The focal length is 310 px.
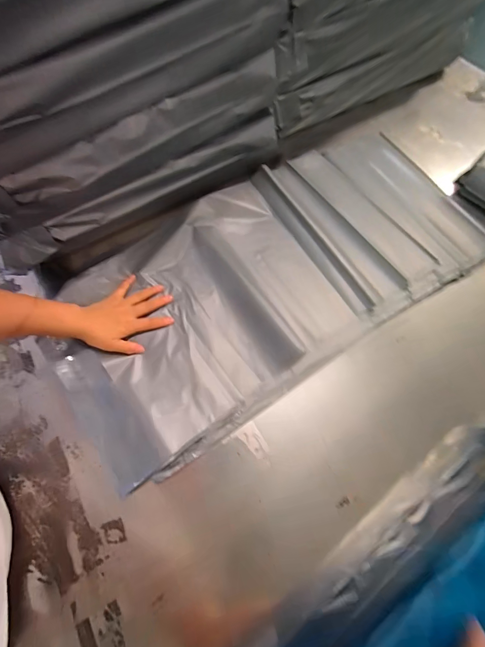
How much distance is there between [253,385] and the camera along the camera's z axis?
1.634ft

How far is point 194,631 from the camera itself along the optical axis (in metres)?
0.524

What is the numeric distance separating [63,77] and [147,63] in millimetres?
110

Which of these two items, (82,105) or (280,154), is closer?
(82,105)

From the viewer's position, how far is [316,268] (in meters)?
0.582

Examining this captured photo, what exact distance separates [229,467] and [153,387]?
309 mm

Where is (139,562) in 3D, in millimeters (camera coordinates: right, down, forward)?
(-198, 446, 595)

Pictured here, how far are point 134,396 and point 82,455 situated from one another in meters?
0.116

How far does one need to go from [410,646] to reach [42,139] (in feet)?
2.279

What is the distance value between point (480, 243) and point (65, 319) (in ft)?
2.417

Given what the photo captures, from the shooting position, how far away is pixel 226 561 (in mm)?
593

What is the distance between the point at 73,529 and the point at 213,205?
0.572 metres

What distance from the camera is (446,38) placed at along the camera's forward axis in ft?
2.270

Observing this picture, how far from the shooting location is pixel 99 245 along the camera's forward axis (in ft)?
1.955

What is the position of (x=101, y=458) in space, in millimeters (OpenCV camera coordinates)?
(-217, 204, 466)

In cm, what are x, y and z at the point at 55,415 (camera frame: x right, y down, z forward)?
(-30.4, 14.7, 48.3)

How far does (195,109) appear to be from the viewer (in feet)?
1.558

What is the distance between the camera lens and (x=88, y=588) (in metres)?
0.419

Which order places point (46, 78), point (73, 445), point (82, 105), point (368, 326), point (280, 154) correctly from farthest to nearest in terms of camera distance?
1. point (280, 154)
2. point (368, 326)
3. point (73, 445)
4. point (82, 105)
5. point (46, 78)

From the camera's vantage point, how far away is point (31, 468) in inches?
18.22

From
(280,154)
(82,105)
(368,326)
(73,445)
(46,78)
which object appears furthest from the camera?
(280,154)

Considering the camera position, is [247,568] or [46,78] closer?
[46,78]

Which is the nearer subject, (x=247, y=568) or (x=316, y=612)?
(x=316, y=612)
